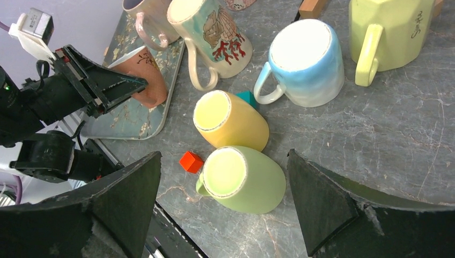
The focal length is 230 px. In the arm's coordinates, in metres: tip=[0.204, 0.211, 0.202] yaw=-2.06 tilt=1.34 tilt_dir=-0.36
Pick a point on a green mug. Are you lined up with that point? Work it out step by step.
Green mug: at (242, 179)
Where the gripper would land if it went straight down: (296, 194)
Error right in the image ≈ -0.031 m
Error up in the image ≈ 0.004 m
Image right, in the arm's axes = (cos(yaw), sin(yaw)) = (cos(-2.06), sin(-2.06)) = (-0.470, -0.883)
Image up, in the arm's axes = (-sin(yaw), cos(yaw)) = (0.883, -0.470)
Move = error right × image right + error up × image up = -0.031 × (-0.470, -0.883) + 0.004 × (0.883, -0.470) = (0.018, 0.025) m
Goal = tip + move = (0.204, 0.211) + (0.018, 0.025) = (0.222, 0.236) m
Length of the move = √(0.018² + 0.025²) = 0.031 m
Lined up (within 0.02 m)? 0.031 ≥ 0.02, so no
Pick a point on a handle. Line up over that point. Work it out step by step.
Handle: at (367, 64)
Where the gripper would land if it went straight down: (296, 194)
Error right in the image ≈ 0.110 m
Error up in the image ≈ 0.125 m
Image right, in the arm's axes = (cos(yaw), sin(yaw)) = (cos(-2.06), sin(-2.06)) = (-0.470, -0.883)
Image up, in the arm's axes = (-sin(yaw), cos(yaw)) = (0.883, -0.470)
Move = error right × image right + error up × image up = 0.110 × (-0.470, -0.883) + 0.125 × (0.883, -0.470) = (0.059, -0.156) m
Goal = tip + move = (0.204, 0.211) + (0.059, -0.156) = (0.263, 0.055) m
Length of the move = √(0.059² + (-0.156)²) = 0.167 m
Already lined up (within 0.02 m)? 0.167 ≥ 0.02, so no
